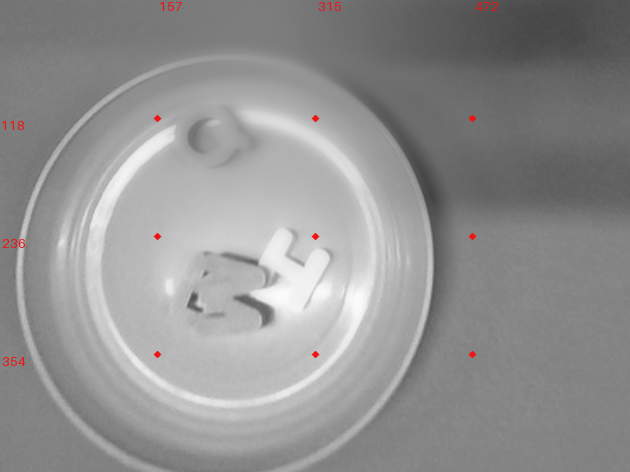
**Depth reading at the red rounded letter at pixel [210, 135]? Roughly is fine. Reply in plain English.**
That's 13 in.

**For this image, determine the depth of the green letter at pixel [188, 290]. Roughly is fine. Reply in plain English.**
The depth is 12 in.

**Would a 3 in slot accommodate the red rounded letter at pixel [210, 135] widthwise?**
Yes.

